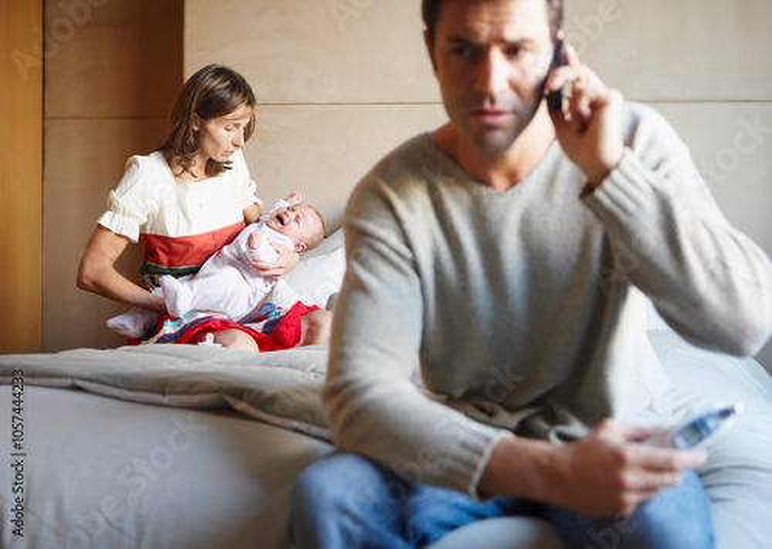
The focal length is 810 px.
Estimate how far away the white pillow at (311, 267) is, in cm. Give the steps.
Edge pixels: (342, 228), (278, 306)
Real size ~ 33.8 cm
Size in the image = sqrt((342 - 278)**2 + (306 - 228)**2) = 101 px
Distance = focal length * real size / size in the image = 810 * 33.8 / 101 = 271.1 cm
